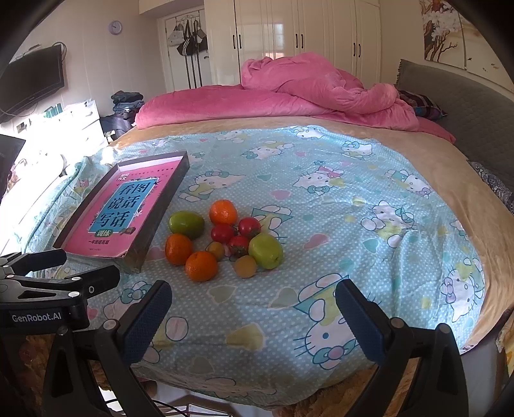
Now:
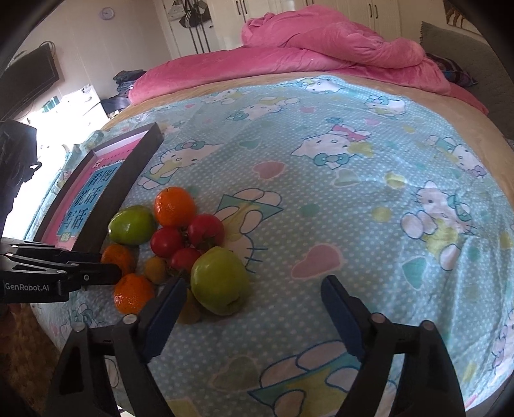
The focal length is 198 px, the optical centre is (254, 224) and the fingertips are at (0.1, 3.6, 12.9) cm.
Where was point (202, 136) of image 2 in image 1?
[225, 168]
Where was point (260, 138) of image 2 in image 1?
[270, 173]
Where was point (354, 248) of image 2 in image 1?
[335, 234]
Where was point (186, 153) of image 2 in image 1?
[216, 179]
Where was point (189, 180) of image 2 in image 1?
[226, 198]
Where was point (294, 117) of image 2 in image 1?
[291, 159]
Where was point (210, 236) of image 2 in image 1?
[255, 229]
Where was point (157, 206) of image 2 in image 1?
[213, 211]
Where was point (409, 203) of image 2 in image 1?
[367, 213]
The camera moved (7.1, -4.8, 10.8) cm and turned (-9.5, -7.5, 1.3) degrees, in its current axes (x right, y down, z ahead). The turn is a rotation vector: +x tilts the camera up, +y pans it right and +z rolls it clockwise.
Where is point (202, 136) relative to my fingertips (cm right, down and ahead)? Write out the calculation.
Same point in image 1: (225, 168)
Lens distortion: too large to triangulate
Estimated depth ≈ 28.8 cm
Right of the camera ≈ -8.5 cm
Down from the camera ≈ -14.2 cm
Offset = (right, down, depth) − fingertips = (-8.5, -14.2, 28.8) − (0.1, 3.6, 12.9) = (-8.6, -17.8, 15.9) cm
Would the fingertips close on that exact spot? no
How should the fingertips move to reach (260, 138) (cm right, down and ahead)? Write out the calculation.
Same point in image 1: (270, 173)
Lens distortion: small
With the camera's turn undone = (270, 173) rotated by (9.5, 7.5, -1.3) degrees = (297, 134)
Disparity in x = 297 − 260 = 37 px
Pixels from centre = 297 − 254 = 43 px
Depth = (focal length × move right − pixels from centre × move ahead) ÷ disparity = (198 × 7.1 − 43 × 10.8) ÷ 37 = (1405.8 − 464.4) ÷ 37 = 941.4 ÷ 37 = 25.4 cm
Right of the camera ≈ 0.7 cm
Down from the camera ≈ -11.9 cm
Offset = (right, down, depth) − fingertips = (0.7, -11.9, 25.4) − (0.1, 3.6, 12.9) = (0.6, -15.5, 12.5) cm
Would the fingertips close on that exact spot? no
